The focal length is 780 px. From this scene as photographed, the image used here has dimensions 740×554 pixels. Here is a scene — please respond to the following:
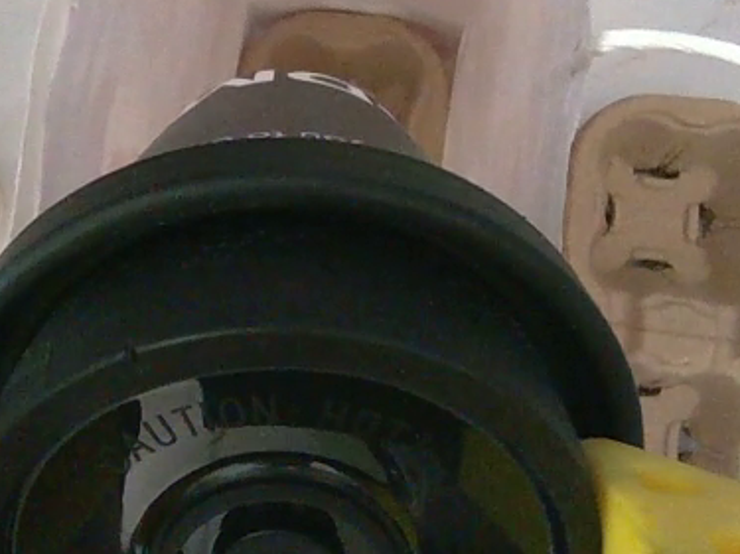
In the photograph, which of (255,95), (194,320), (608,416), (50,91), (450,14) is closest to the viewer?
(194,320)

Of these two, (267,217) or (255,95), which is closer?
(267,217)

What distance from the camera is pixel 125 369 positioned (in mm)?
68

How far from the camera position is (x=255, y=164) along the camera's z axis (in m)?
0.078

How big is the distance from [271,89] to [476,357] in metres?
0.072

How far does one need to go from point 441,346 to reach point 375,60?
13.01 inches

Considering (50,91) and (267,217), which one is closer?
(267,217)

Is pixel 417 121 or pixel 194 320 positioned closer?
pixel 194 320

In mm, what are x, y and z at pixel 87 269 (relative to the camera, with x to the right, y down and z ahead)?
(-30, -1, 80)

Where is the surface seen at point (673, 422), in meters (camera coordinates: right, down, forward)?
(0.146, 0.070, 0.406)

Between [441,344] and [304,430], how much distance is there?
0.015 meters

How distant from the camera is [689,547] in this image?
0.241ft

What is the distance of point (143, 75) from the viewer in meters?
0.228

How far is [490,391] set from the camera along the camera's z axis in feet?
0.240

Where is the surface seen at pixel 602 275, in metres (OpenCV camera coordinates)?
(0.109, -0.002, 0.382)

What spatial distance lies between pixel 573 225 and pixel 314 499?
1.003 ft

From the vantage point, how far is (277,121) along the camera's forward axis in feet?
0.358

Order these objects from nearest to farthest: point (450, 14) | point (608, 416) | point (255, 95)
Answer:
point (608, 416), point (255, 95), point (450, 14)

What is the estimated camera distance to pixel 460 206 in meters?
0.081

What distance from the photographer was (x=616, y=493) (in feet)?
0.277

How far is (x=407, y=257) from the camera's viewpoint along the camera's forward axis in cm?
8.1

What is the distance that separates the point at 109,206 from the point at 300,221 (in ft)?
0.064

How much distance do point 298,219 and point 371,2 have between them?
309 millimetres
